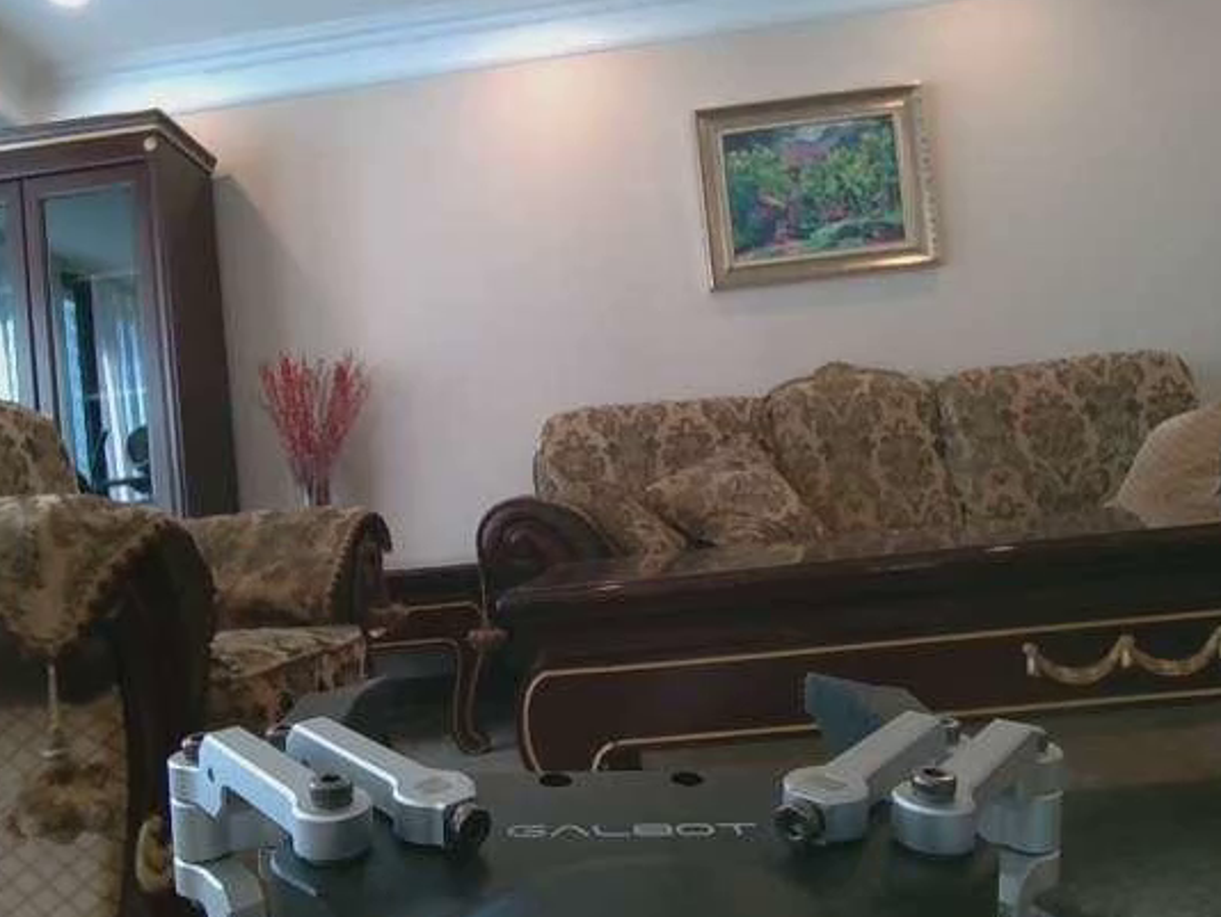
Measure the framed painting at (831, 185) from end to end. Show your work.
Actual span ≈ 78.4 cm
Edges: (704, 201), (928, 173)
Span in the image = √((928 - 704)² + (201 - 173)²) = 226 px
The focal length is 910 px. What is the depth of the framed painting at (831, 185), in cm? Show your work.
Distance from the camera = focal length · actual span / span in the image = 910 · 78.4 / 226 = 315.7 cm
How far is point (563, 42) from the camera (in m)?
3.286
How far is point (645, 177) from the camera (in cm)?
324.3
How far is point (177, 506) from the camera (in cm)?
286.4
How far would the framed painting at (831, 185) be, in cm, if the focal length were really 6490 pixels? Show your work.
Distance from the camera = focal length · actual span / span in the image = 6490 · 78.4 / 226 = 2251.4 cm
